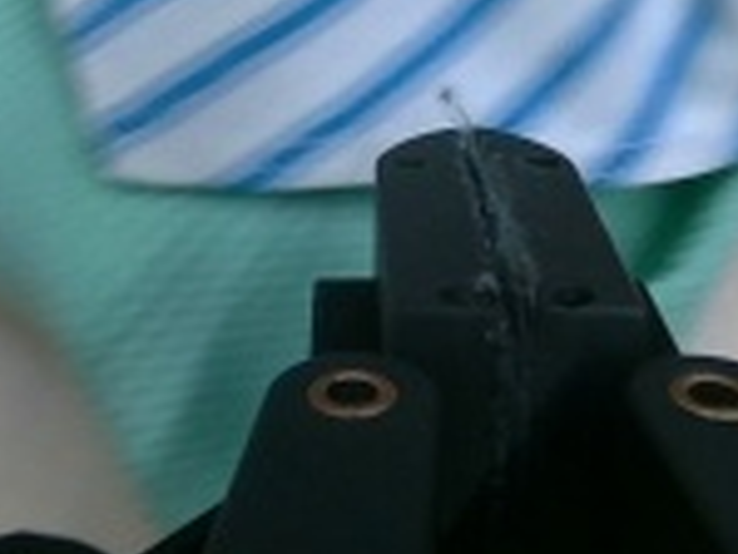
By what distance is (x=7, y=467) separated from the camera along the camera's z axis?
0.475ft

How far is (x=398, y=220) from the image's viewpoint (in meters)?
0.086

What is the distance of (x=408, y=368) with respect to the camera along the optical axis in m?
0.072

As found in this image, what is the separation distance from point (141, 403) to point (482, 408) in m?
0.064

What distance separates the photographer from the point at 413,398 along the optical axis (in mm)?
70

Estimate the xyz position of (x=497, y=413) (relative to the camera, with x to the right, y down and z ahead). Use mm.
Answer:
(9, 9, 77)

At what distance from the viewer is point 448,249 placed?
82mm

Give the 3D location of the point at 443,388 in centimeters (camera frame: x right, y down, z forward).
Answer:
(0.5, 0.8, 7.7)

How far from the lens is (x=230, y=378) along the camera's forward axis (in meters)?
0.130

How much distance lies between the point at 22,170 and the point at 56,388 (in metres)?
0.030

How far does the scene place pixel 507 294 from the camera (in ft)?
0.259

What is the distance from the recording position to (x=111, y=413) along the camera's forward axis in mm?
137

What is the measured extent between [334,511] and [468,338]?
0.067ft

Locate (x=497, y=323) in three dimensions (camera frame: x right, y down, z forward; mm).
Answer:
(9, 3, 77)

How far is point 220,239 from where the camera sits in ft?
0.451
